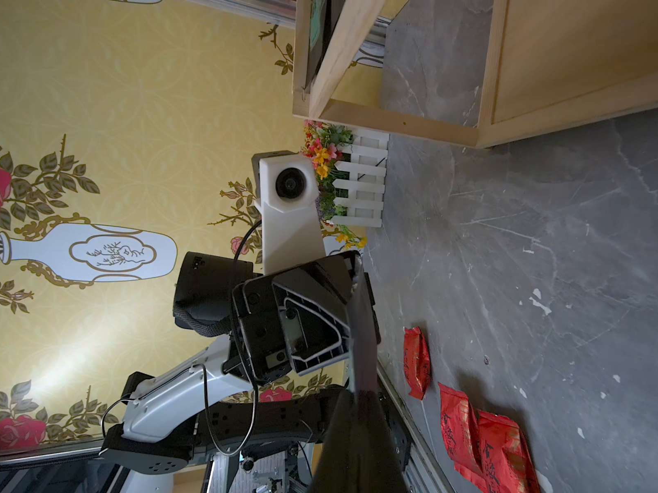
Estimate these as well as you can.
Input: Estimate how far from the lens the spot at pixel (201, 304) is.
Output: 27.5 centimetres
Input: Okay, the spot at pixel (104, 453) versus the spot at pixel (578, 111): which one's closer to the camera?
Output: the spot at pixel (578, 111)
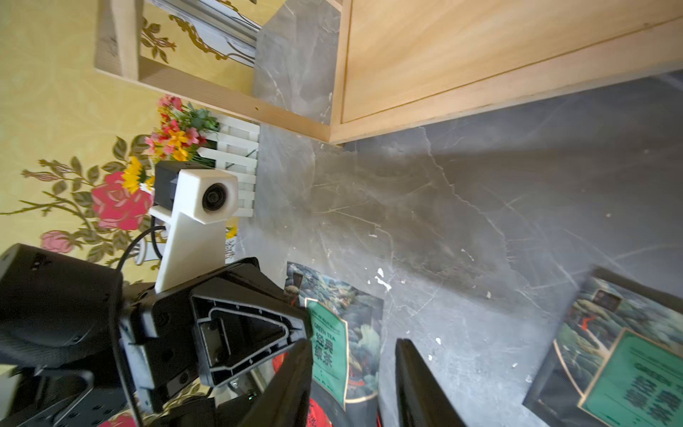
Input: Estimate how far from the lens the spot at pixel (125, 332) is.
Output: 14.8 centimetres
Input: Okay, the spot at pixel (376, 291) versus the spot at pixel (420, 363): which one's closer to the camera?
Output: the spot at pixel (420, 363)
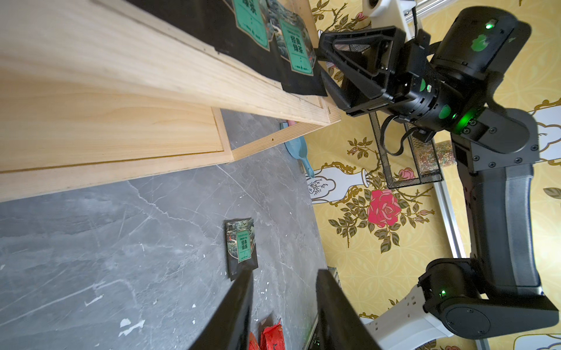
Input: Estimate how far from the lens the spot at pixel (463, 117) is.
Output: 23.7 centimetres
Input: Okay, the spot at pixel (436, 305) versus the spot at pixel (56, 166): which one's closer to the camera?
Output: the spot at pixel (56, 166)
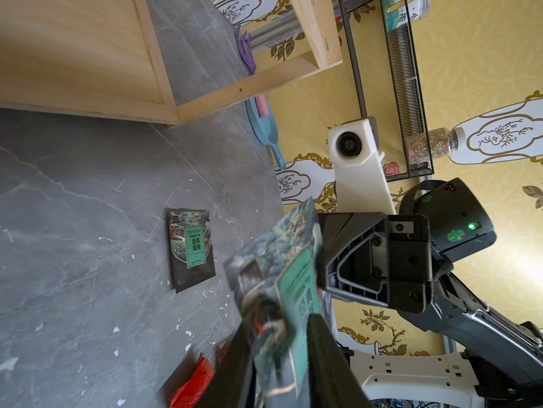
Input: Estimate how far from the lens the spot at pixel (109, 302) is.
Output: 20.9 centimetres
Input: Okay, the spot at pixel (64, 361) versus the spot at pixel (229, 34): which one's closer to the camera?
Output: the spot at pixel (64, 361)
